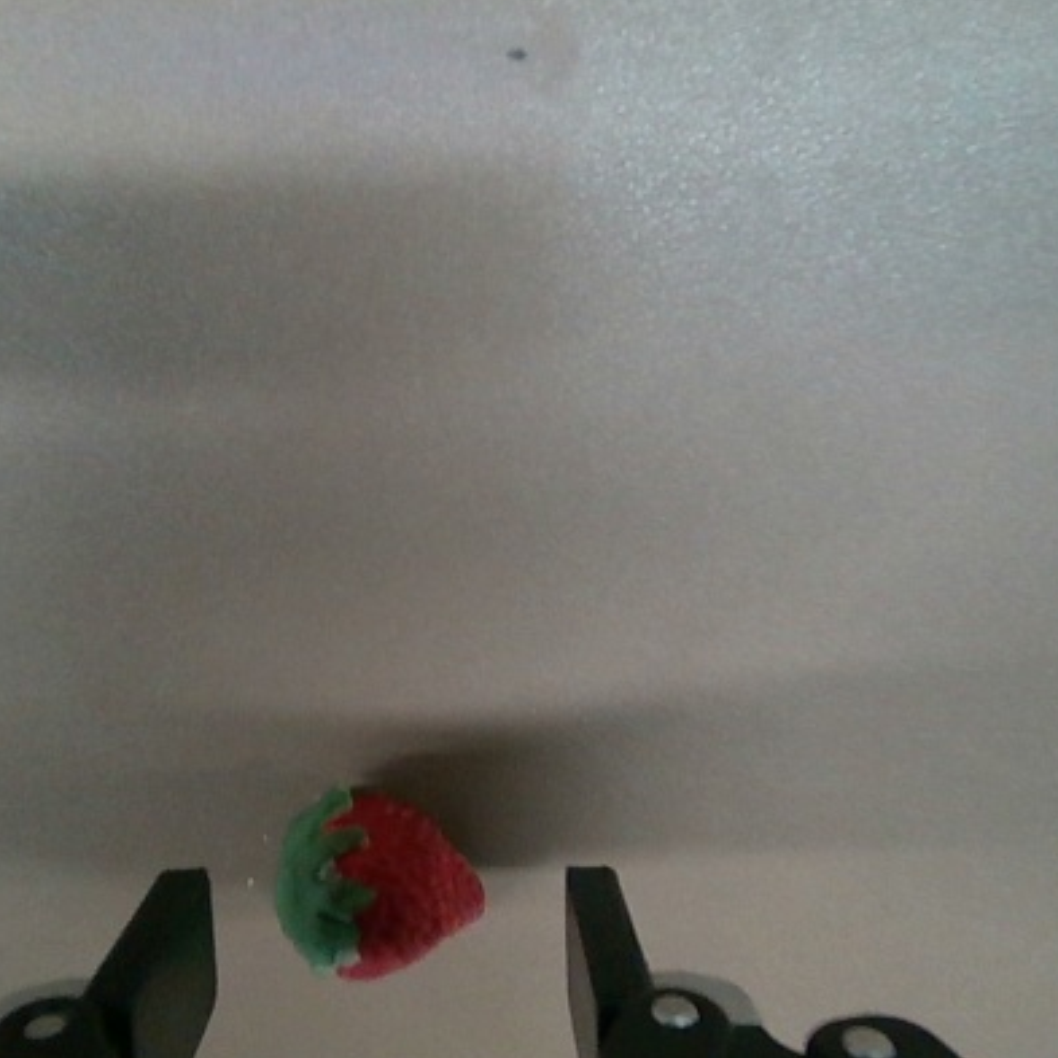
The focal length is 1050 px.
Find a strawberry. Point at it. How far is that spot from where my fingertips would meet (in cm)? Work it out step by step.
Where the fingertips would meet: at (387, 916), depth: about 16.4 cm
Strawberry: at (375, 884), depth: about 16.4 cm
Ahead = object depth - fingertip depth = 16.4 - 16.4 = 0.0 cm
Right of the fingertips: about -0.2 cm
Down from the fingertips: about -0.5 cm
Distance = sqrt(ahead^2 + right^2 + down^2) = sqrt(0.0^2 + (-0.2)^2 + (-0.5)^2) = 0.5 cm
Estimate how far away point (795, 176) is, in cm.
15.4
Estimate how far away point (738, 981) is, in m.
0.200
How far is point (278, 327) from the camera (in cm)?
16.3
